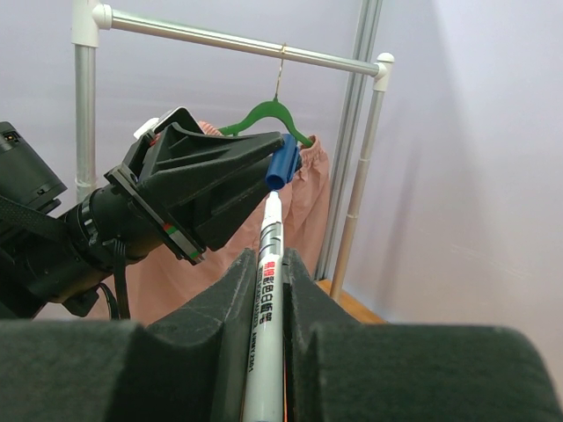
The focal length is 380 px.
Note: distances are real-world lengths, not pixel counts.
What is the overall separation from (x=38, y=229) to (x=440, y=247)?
28.22 inches

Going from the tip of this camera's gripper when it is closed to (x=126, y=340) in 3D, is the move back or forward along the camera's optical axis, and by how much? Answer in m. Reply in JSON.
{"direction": "back", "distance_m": 0.113}

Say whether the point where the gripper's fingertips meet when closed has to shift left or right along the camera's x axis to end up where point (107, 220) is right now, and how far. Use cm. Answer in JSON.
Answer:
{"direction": "left", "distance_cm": 11.0}

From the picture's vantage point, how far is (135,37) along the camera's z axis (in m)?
0.589

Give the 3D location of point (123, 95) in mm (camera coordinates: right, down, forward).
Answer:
(-255, -187, 610)

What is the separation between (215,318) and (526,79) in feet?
2.359

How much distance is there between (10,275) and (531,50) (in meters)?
0.751

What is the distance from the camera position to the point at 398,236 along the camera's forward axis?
2.795 feet

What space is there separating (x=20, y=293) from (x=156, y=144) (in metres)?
0.140

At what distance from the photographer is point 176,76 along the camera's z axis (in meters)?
0.647

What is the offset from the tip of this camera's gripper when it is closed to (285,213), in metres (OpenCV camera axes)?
(0.011, -0.015, 0.505)

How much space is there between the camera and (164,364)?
4.5cm

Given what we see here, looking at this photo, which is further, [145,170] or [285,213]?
[285,213]

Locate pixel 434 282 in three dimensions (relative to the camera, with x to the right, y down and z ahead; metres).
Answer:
(0.321, 0.150, 0.788)

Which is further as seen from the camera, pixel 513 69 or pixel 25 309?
pixel 513 69

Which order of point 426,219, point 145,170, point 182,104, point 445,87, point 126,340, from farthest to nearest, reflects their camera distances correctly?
point 426,219 → point 445,87 → point 182,104 → point 145,170 → point 126,340

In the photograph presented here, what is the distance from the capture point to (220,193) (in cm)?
23.2

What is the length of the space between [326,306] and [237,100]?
2.255ft

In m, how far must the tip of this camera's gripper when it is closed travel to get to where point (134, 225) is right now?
0.134

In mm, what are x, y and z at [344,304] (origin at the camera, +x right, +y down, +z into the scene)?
(154, 229, 923)

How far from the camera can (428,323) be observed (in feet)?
2.638

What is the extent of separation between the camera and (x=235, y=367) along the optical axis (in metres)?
0.082

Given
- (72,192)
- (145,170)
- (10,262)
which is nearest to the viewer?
(145,170)

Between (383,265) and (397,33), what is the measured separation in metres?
0.520

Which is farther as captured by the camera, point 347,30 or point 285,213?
point 347,30

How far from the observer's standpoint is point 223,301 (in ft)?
0.305

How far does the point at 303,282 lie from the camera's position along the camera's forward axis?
107mm
